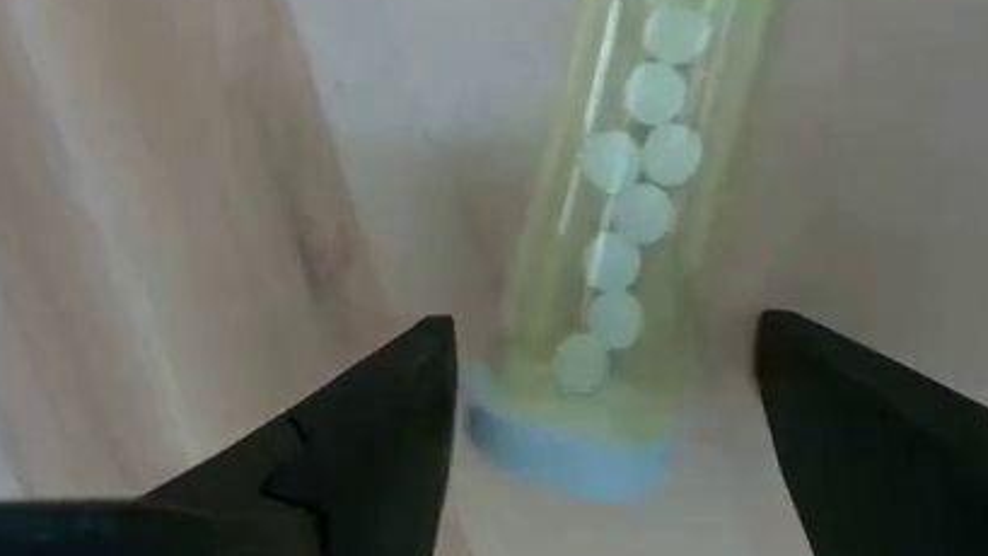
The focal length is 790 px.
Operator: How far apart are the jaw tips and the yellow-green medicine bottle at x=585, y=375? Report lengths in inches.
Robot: I'd put it at 0.2 inches.
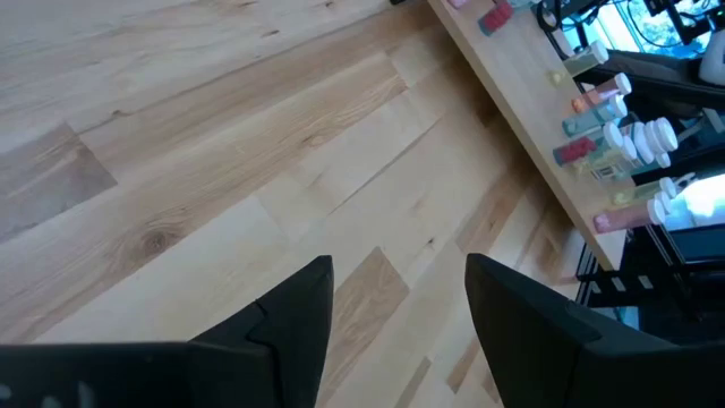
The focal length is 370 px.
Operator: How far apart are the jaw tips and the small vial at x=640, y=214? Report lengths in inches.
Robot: I'd put it at 15.7 inches.
